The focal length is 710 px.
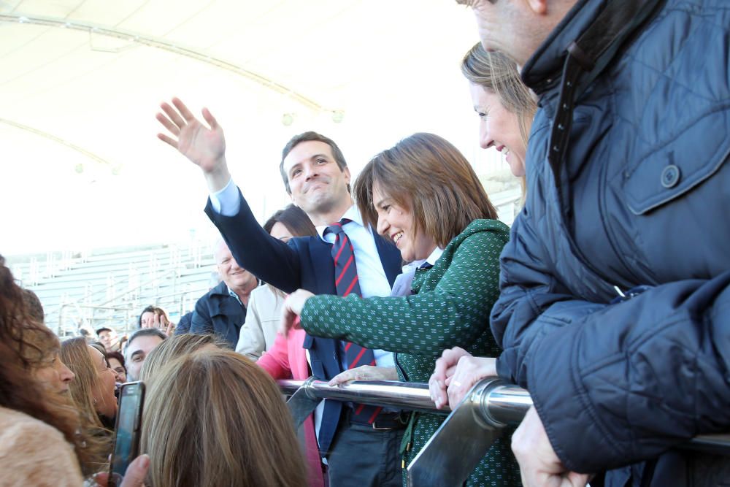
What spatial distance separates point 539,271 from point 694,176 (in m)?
0.35

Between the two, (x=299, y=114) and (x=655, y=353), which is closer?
(x=655, y=353)

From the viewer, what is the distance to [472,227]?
1658 millimetres

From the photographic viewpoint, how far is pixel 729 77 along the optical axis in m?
0.78

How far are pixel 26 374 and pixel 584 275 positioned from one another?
3.14 ft

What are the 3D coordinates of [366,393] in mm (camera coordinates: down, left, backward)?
(333, -2, -1573)

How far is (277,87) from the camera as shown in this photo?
1307 cm

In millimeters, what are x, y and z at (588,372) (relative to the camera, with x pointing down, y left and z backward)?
(141, -243, -775)

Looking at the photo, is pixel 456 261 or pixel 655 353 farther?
pixel 456 261

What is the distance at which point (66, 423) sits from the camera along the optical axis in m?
1.25

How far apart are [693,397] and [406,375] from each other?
1.13 metres

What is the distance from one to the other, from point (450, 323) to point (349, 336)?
0.22 m

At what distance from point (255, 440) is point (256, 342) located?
178 centimetres

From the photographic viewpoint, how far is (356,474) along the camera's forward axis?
1.96 meters

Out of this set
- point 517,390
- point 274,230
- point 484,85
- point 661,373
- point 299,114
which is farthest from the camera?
point 299,114

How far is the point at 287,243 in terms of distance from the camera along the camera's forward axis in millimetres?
2449

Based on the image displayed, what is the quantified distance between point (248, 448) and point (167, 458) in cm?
14

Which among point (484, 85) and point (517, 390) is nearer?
point (517, 390)

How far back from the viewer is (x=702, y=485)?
855 millimetres

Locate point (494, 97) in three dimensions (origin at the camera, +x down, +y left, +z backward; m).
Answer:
(-0.33, -0.29, -1.59)

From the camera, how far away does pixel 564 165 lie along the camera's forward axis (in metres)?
0.96

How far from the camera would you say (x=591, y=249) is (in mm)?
924

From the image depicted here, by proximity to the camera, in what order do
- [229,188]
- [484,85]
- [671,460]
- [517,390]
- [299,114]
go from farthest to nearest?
1. [299,114]
2. [229,188]
3. [484,85]
4. [517,390]
5. [671,460]
